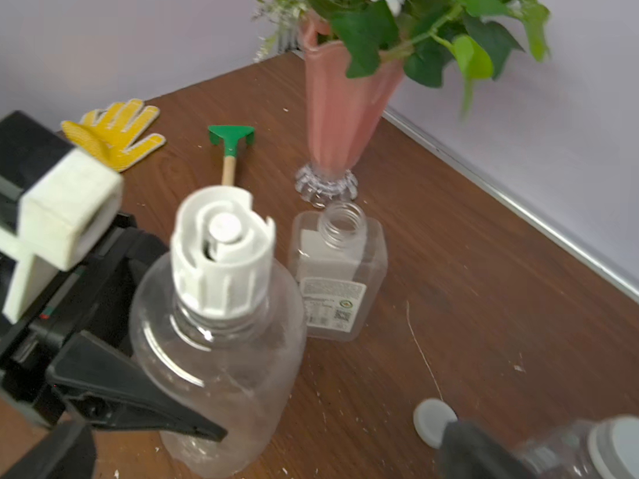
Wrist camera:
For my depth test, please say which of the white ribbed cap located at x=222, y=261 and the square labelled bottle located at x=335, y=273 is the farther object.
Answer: The square labelled bottle sits farther back.
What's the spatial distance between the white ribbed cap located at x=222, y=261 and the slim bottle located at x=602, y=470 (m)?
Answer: 0.283 m
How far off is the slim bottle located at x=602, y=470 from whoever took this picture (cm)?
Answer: The slim bottle located at x=602, y=470 sits about 27.7 cm away.
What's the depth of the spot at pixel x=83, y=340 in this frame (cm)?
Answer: It's roughly 15.6 cm from the lens.
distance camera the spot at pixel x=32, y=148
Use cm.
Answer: Close to 12.2 cm.
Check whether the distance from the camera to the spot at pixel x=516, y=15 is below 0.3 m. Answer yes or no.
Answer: no
